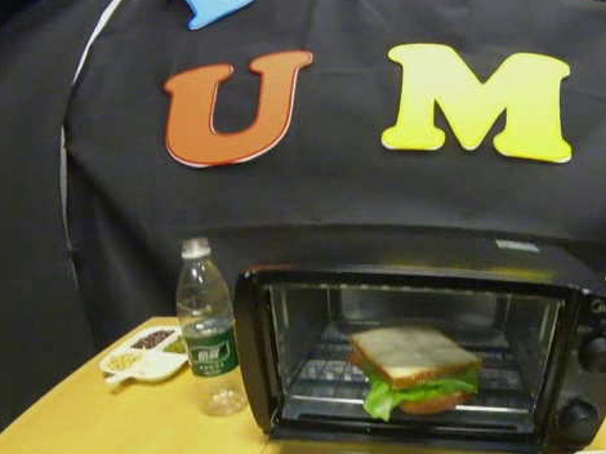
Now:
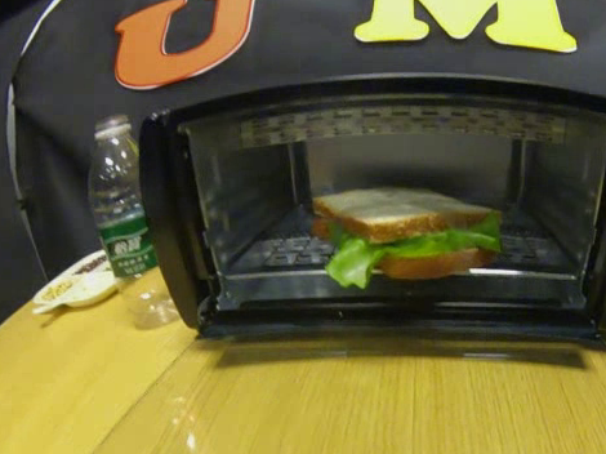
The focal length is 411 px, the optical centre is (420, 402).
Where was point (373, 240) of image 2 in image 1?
[394, 387]
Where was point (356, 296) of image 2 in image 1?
[380, 420]
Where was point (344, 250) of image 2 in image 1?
[374, 391]
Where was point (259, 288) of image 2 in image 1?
[312, 405]
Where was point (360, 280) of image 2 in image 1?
[384, 415]
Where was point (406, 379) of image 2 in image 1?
out of view
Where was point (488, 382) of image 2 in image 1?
out of view
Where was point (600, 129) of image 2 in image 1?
[552, 310]
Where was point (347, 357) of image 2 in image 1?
out of view
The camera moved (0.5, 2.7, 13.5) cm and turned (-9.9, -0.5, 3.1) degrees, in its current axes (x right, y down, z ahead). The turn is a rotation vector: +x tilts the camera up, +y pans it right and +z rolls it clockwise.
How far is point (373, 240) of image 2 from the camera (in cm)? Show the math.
Match in image 1: (394, 387)
Lens distortion: too large to triangulate
Estimated depth ≈ 21.3 cm
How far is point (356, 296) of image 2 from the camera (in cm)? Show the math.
Match in image 1: (380, 420)
Lens distortion: too large to triangulate
Estimated depth ≈ 24.7 cm
